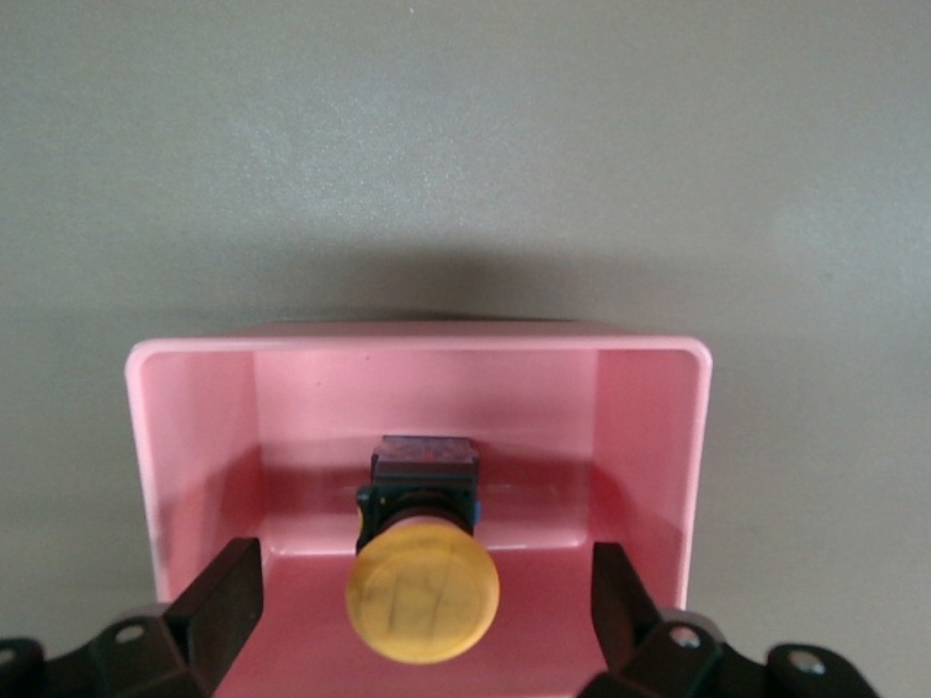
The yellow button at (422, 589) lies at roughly 135 millimetres from the camera.
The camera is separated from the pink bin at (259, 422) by 204 millimetres.
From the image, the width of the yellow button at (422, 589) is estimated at 37 millimetres.
